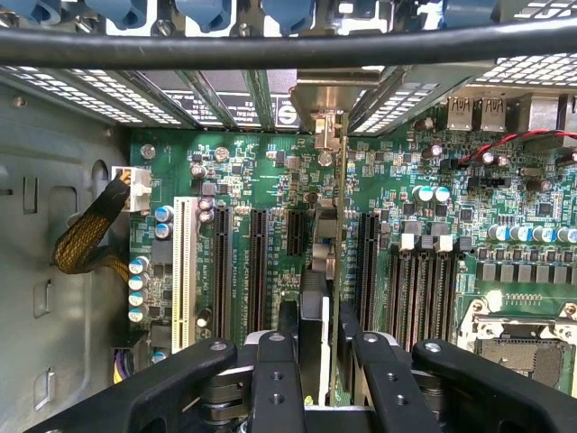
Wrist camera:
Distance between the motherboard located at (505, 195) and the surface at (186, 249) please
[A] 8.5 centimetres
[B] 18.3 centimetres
B
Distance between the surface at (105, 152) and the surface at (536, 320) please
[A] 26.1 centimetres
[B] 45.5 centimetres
A
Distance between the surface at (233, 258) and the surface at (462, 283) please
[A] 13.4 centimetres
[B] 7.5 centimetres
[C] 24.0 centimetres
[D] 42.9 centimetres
A
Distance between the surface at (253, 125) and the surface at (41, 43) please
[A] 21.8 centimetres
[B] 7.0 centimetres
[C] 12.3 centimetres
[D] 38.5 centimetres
C
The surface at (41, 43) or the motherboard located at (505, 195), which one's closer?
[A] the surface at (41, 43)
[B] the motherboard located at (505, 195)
A
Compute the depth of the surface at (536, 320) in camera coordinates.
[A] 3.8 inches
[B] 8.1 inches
B
